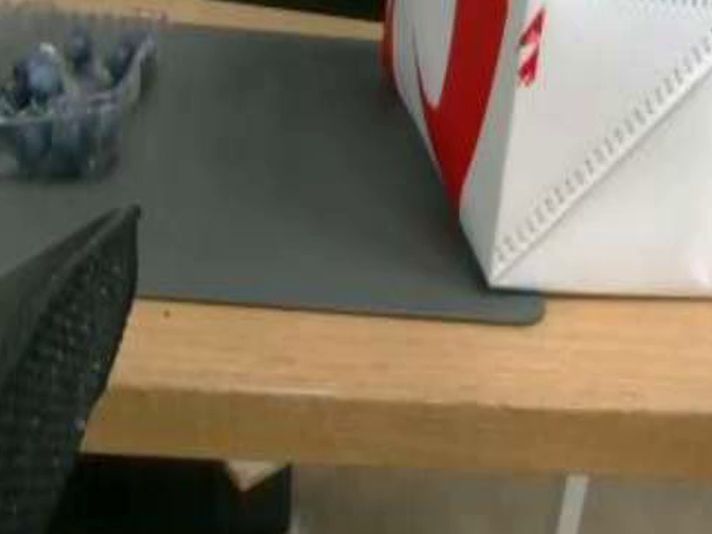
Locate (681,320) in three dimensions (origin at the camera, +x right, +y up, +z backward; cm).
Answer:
(12.9, -1.6, -27.9)

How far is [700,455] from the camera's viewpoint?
233 mm

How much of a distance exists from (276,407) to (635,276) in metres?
0.15

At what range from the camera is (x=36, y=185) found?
33.9 cm

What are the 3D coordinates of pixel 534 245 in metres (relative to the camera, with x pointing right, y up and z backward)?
(0.069, 0.006, -0.277)

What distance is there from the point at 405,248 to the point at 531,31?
9.4 cm

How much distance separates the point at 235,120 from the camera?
0.43m

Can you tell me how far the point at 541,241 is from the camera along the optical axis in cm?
27.7

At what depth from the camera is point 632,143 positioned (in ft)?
0.88

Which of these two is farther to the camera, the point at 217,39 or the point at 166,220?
the point at 217,39

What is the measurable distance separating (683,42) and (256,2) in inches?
21.16

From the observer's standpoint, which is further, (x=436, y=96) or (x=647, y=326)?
(x=436, y=96)

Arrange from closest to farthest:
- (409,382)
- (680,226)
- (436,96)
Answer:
(409,382), (680,226), (436,96)

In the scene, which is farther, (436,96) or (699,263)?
(436,96)

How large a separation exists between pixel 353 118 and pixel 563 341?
226 mm

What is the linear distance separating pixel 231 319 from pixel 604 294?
14.9cm

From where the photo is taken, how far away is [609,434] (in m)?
0.23

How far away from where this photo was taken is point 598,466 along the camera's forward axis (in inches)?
9.21

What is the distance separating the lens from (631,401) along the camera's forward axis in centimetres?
23.4

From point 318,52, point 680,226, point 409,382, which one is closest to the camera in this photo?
point 409,382

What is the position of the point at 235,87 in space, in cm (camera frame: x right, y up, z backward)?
(-8.3, 9.3, -48.7)

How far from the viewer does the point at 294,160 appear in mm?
390
